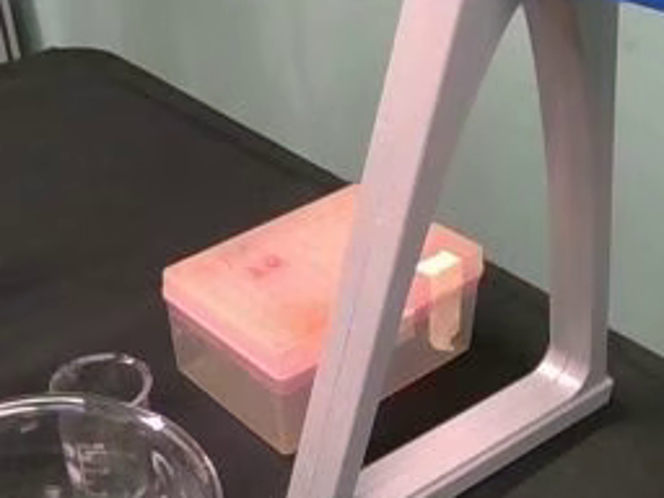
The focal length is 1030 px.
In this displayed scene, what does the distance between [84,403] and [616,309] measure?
0.652m

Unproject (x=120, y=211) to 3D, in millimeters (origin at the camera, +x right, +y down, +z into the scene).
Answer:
(-122, -21, 588)

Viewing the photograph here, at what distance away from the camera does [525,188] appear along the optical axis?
89.1 cm

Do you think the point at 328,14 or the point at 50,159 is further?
the point at 328,14

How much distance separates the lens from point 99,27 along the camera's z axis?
1.449 meters

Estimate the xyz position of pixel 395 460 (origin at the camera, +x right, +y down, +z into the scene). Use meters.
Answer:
(0.024, 0.080, 0.386)

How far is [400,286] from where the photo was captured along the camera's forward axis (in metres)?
0.313

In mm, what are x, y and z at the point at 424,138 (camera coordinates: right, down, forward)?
(25, -30, 295)

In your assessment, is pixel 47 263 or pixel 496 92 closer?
pixel 47 263

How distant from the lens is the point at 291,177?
617 millimetres

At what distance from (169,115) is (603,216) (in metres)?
0.388

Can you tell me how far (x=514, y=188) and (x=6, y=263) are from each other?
489mm

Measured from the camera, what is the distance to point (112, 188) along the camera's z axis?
0.612 m

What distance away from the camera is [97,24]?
1.453m

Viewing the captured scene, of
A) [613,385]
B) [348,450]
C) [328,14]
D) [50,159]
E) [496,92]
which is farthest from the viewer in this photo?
[328,14]

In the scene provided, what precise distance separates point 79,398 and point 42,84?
520 mm

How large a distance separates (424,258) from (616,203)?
0.414 m

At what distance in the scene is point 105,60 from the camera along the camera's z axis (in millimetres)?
778

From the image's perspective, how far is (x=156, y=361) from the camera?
1.541 feet

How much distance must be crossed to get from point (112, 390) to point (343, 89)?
26.05 inches

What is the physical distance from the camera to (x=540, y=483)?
400 millimetres

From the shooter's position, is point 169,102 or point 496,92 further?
point 496,92

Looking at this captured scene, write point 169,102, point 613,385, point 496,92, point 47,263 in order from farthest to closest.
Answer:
point 496,92
point 169,102
point 47,263
point 613,385
